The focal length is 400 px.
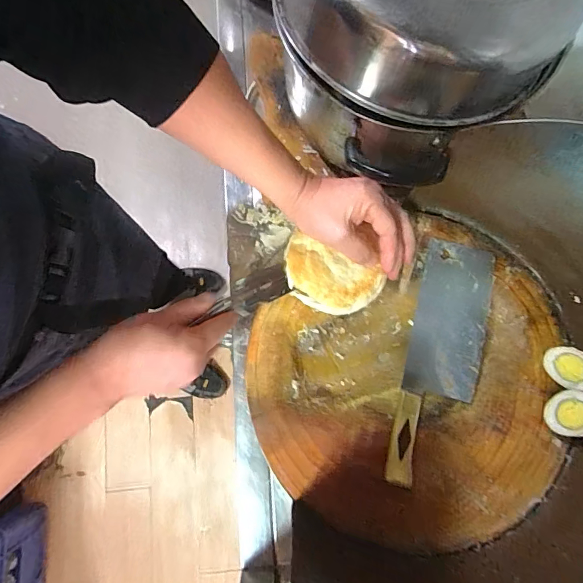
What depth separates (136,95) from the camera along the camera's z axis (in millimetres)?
332

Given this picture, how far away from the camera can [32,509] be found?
1.24 metres

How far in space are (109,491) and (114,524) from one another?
0.16 m

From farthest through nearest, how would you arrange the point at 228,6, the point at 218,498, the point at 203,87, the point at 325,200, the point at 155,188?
the point at 155,188 → the point at 218,498 → the point at 228,6 → the point at 325,200 → the point at 203,87

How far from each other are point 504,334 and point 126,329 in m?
0.41

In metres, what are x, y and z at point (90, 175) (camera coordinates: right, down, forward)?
(-0.228, -0.132, 0.451)

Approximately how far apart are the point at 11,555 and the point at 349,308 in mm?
1263

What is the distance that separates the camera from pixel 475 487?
0.43 metres

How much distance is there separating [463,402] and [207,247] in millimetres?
1158

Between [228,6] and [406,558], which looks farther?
[228,6]

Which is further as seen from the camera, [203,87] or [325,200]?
[325,200]

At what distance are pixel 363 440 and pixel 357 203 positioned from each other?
0.25m

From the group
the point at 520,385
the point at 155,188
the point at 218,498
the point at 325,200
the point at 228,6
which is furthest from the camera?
the point at 155,188

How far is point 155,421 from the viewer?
4.481ft

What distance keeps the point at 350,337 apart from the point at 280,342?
8.9 centimetres

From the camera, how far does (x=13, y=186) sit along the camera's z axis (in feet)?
1.02

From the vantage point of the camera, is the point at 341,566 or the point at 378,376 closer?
the point at 341,566

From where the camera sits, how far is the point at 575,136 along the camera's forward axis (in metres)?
0.31

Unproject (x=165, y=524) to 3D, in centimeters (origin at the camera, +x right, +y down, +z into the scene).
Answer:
(-41.1, 75.9, 134.0)

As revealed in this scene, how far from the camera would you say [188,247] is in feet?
4.75

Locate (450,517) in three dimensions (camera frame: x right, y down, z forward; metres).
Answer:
(0.165, 0.235, 0.429)

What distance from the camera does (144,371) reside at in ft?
1.20

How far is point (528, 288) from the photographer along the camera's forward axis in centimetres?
46.8
